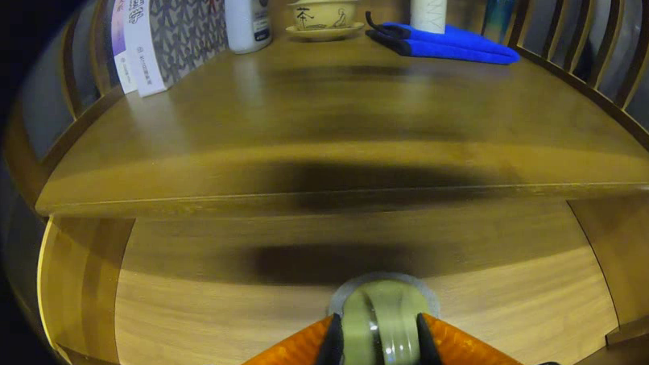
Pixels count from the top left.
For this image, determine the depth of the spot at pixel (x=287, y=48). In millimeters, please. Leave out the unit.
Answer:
233
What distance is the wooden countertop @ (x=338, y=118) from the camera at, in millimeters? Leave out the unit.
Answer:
120
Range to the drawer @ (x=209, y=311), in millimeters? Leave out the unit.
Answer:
154
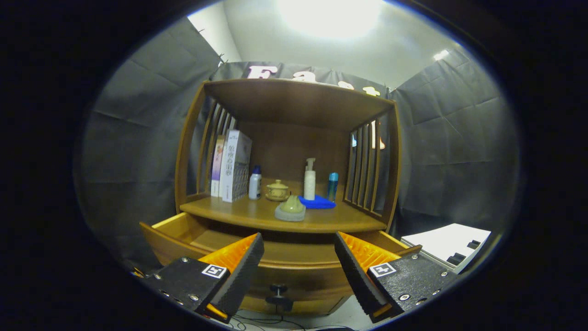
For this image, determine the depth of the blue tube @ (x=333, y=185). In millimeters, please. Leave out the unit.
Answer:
556
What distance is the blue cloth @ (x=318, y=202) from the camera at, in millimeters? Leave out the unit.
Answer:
482
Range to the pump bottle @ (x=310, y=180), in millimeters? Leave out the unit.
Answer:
559
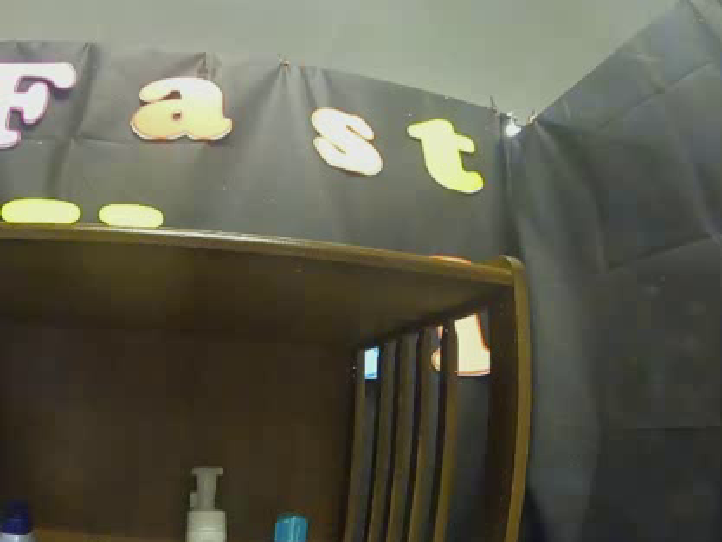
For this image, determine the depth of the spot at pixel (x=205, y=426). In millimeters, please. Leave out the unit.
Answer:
623
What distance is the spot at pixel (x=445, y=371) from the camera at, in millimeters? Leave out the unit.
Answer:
487
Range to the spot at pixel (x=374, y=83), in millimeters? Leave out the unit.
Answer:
1544
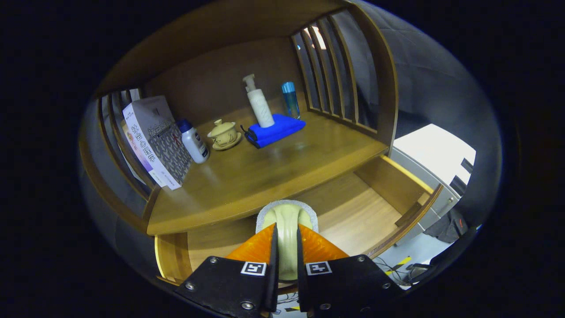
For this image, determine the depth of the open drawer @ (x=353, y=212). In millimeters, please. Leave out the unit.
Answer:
243
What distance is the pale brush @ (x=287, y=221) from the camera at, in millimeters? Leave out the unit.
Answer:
135
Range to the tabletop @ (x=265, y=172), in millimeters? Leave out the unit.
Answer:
239
